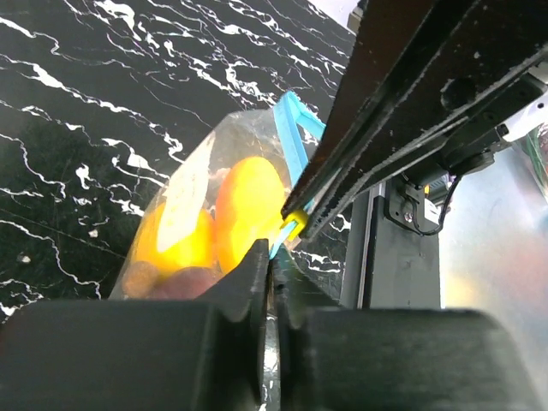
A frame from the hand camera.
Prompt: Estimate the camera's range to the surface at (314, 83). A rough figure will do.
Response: 49 cm

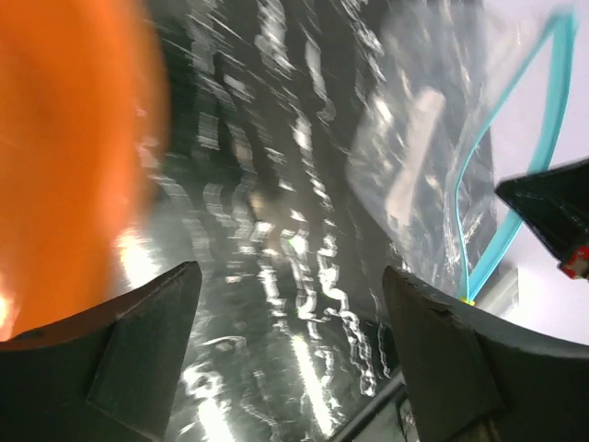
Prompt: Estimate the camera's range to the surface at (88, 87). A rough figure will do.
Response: 24 cm

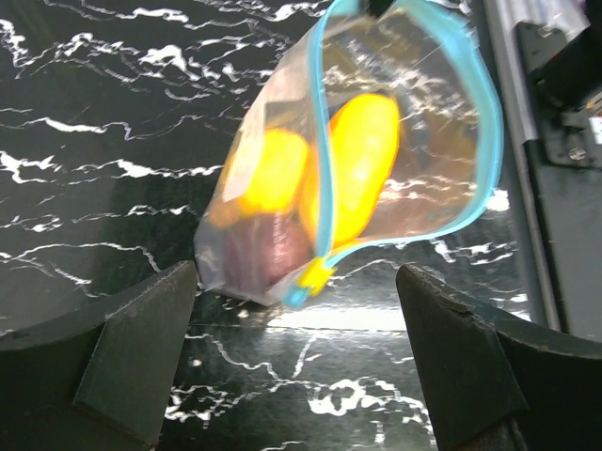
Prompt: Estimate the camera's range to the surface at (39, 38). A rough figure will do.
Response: 34 cm

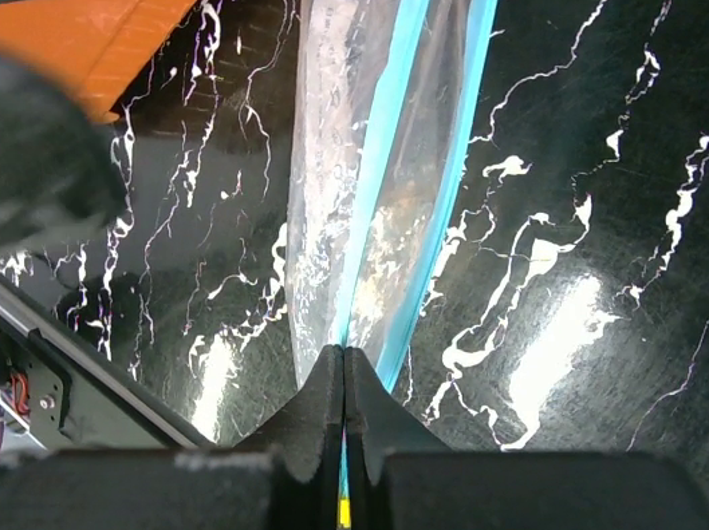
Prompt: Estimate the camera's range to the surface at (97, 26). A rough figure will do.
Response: 28 cm

